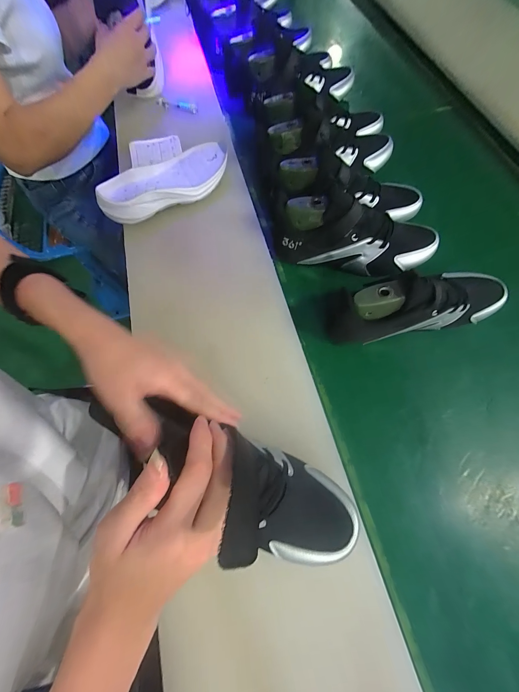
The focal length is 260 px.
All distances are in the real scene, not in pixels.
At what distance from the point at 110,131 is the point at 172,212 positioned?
0.50 m

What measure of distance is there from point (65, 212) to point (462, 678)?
111.2 centimetres

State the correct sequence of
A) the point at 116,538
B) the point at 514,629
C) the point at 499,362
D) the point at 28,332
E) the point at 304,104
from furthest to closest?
1. the point at 28,332
2. the point at 304,104
3. the point at 499,362
4. the point at 514,629
5. the point at 116,538

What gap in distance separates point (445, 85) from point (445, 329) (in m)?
0.59

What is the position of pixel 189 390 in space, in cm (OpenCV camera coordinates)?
(-6.7, 4.2, 24.6)

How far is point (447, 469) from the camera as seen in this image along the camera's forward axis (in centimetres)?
34.3

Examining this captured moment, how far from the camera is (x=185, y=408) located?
0.778 feet

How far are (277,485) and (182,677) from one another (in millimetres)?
209

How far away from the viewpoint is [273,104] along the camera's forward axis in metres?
0.50

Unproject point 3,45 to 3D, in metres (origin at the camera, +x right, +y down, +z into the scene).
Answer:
(-0.403, -0.473, 0.407)

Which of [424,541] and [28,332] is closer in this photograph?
[424,541]

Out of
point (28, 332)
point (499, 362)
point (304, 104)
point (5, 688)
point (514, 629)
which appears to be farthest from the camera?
point (28, 332)

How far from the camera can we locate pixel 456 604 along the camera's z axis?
30.5 centimetres

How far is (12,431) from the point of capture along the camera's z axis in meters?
0.25

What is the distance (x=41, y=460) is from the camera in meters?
0.26

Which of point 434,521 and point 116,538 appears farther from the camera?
point 434,521

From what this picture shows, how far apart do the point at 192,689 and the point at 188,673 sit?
0.01 meters

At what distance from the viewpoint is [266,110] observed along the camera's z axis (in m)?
0.49

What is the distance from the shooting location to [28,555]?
224mm

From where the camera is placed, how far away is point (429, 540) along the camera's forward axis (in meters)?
0.32

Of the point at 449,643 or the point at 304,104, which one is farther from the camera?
the point at 304,104

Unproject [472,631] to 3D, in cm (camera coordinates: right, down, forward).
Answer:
(24.5, 33.0, 29.9)

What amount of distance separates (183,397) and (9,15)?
71.1 cm
